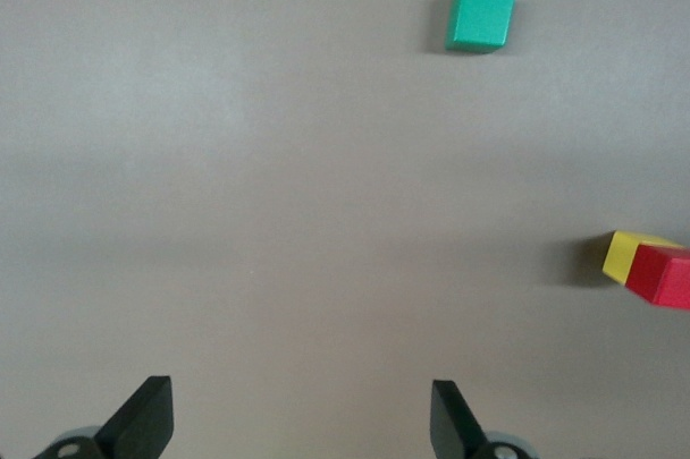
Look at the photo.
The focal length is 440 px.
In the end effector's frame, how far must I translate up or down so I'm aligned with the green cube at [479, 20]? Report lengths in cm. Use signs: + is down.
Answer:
-24.4
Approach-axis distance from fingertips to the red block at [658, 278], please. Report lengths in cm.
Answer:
25.0
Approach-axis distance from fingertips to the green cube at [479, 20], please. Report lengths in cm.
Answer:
26.3
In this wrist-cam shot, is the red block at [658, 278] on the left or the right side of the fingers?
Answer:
right
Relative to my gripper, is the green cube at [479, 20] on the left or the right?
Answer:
right
